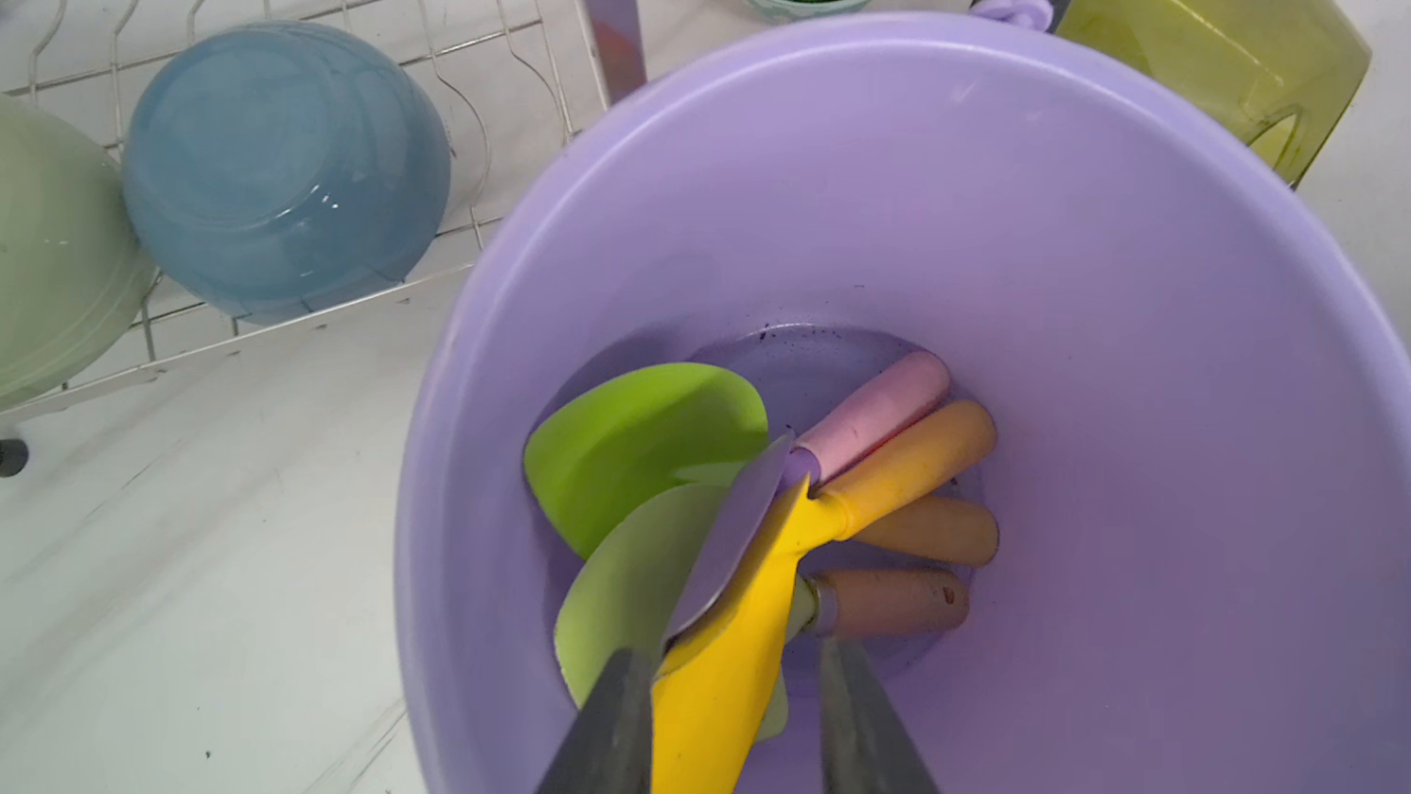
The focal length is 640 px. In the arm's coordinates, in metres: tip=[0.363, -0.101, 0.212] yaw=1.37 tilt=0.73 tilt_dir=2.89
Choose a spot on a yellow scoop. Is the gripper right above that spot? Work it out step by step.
Yellow scoop: at (720, 668)
Going straight down, the gripper lands at: (703, 616)
Error right in the picture: about 0.003 m
Error up in the picture: about -0.011 m
Picture right, in the arm's axes = (cos(yaw), sin(yaw)) = (cos(1.37), sin(1.37)) = (0.199, 0.980)
Picture up, in the arm's axes = (-sin(yaw), cos(yaw)) = (-0.980, 0.199)
Move = error right * picture right + error up * picture up = 0.003 * (0.199, 0.980) + (-0.011) * (-0.980, 0.199) = (0.011, 0.001) m
New position = tip + move = (0.363, -0.101) + (0.011, 0.001) = (0.374, -0.100) m
Length of the move = sqrt(0.011^2 + 0.001^2) = 0.011 m
Lined up (within 0.02 m)? 0.011 < 0.02, so yes
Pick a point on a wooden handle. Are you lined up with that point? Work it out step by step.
Wooden handle: at (941, 530)
Going straight down, the gripper lands at: (703, 616)
Error right in the picture: about 0.097 m
Error up in the picture: about 0.009 m
Picture right, in the arm's axes = (cos(yaw), sin(yaw)) = (cos(1.37), sin(1.37)) = (0.199, 0.980)
Picture up, in the arm's axes = (-sin(yaw), cos(yaw)) = (-0.980, 0.199)
Move = error right * picture right + error up * picture up = 0.097 * (0.199, 0.980) + 0.009 * (-0.980, 0.199) = (0.010, 0.097) m
New position = tip + move = (0.363, -0.101) + (0.010, 0.097) = (0.373, -0.004) m
Length of the move = sqrt(0.010^2 + 0.097^2) = 0.098 m
Lined up (within 0.02 m)? 0.098 >= 0.02, so no
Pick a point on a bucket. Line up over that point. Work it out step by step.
Bucket: at (1193, 696)
Going straight down, the gripper lands at: (703, 616)
Error right in the picture: about 0.129 m
Error up in the picture: about -0.026 m
Picture right, in the arm's axes = (cos(yaw), sin(yaw)) = (cos(1.37), sin(1.37)) = (0.199, 0.980)
Picture up, in the arm's axes = (-sin(yaw), cos(yaw)) = (-0.980, 0.199)
Move = error right * picture right + error up * picture up = 0.129 * (0.199, 0.980) + (-0.026) * (-0.980, 0.199) = (0.051, 0.121) m
New position = tip + move = (0.363, -0.101) + (0.051, 0.121) = (0.414, 0.020) m
Length of the move = sqrt(0.051^2 + 0.121^2) = 0.131 m
Lined up already (within 0.02 m)? 0.131 >= 0.02, so no
